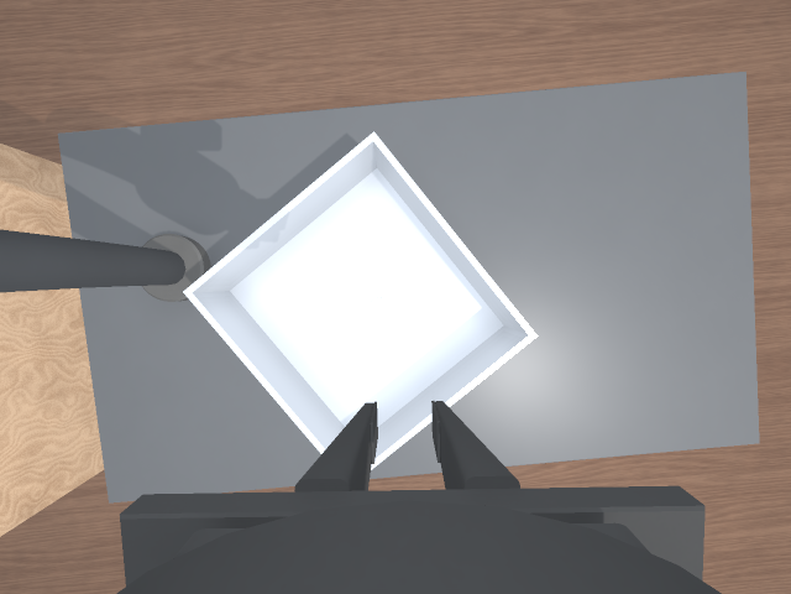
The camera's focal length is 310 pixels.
Question: side-to-side offset of the bin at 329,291 from fingertips
Roughly is fine. Write numbers in words.
Answer: one hundred millimetres to the left

Question: Distance between end-effector fingertips and the point at 472,410? Roughly is fine. Write numbers in words.
Answer: three hundred sixty-six millimetres

Question: gripper to the point at 451,316: go left or go right?
Answer: right

Question: Robot self-check: advance 700 millimetres in gripper direction; still short of the bin? Reply YES or NO.
Answer: NO

Question: Determine whether the point at 239,258 is within 500 millimetres of the end-effector fingertips. Reply YES or NO.
Answer: YES

